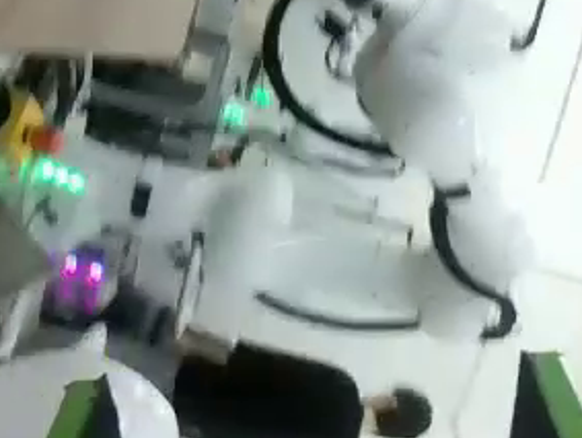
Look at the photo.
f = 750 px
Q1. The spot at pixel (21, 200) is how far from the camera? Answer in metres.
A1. 1.06 m

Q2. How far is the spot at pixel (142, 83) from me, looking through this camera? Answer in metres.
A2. 2.97 m

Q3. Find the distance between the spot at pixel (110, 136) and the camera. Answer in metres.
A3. 3.13 m

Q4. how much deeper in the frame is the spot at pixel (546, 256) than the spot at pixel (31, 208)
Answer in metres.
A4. 3.77 m

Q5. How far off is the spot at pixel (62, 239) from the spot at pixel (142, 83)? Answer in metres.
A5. 1.95 m

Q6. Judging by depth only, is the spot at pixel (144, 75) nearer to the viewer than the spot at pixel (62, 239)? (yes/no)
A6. no

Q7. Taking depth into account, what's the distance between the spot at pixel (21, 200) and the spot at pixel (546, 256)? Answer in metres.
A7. 4.36 m

